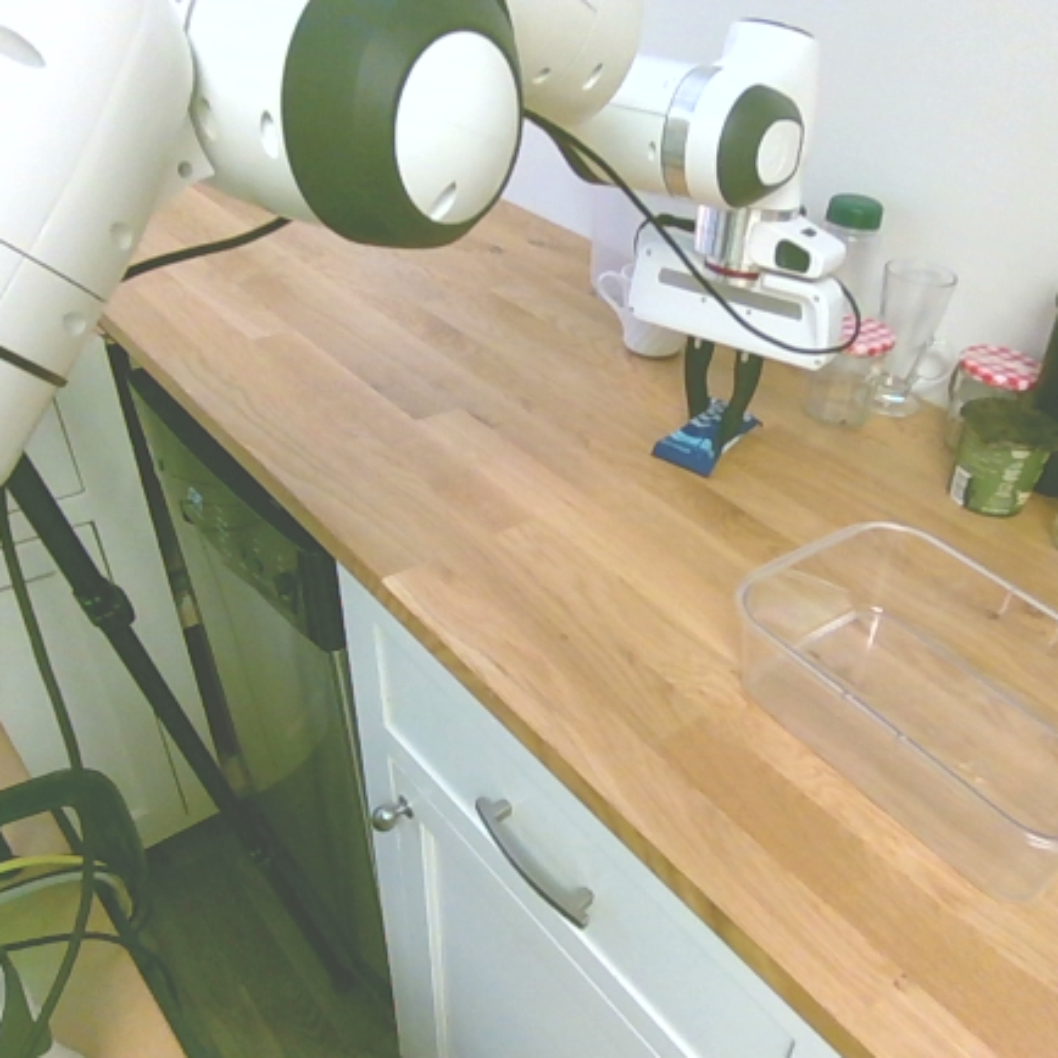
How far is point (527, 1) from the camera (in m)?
0.426
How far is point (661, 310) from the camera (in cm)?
87.1
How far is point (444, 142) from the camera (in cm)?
34.2
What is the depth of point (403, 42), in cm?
32.0
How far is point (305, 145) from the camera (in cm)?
33.4
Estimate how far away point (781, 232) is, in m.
0.773
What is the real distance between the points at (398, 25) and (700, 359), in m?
0.576
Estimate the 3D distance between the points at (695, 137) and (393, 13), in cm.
38.8
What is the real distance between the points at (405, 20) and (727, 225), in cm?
49.2
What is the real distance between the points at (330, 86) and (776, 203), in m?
0.515
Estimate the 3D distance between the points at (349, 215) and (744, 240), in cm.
48.7
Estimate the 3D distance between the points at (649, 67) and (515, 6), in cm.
29.3
